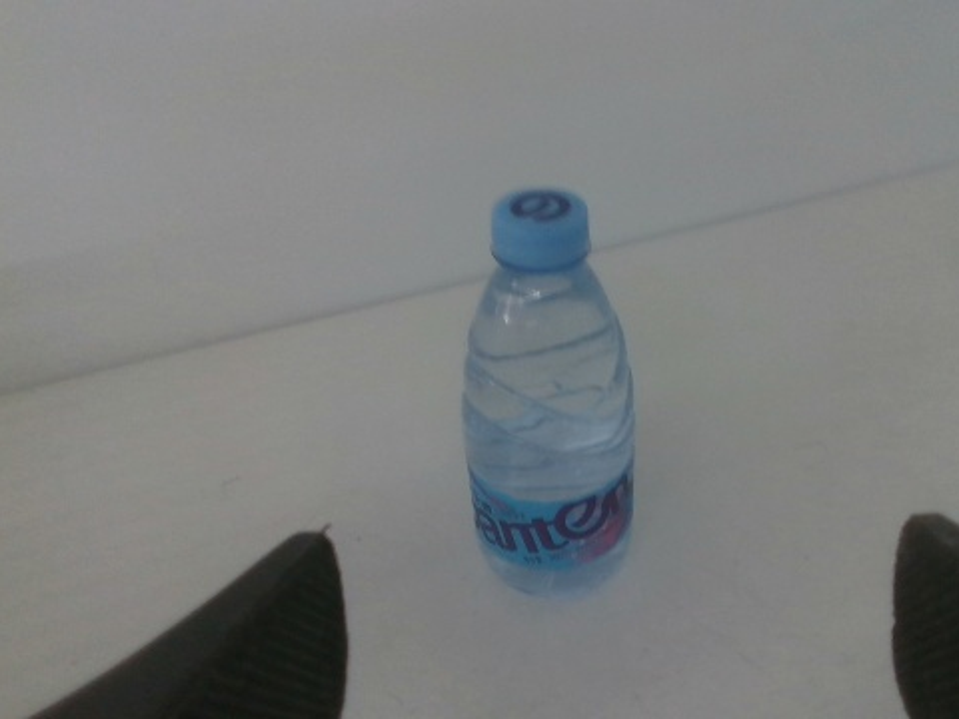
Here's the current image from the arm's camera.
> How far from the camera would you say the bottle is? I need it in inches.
12.3 in.
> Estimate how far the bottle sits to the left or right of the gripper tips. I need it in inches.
Left: 0.7 in.
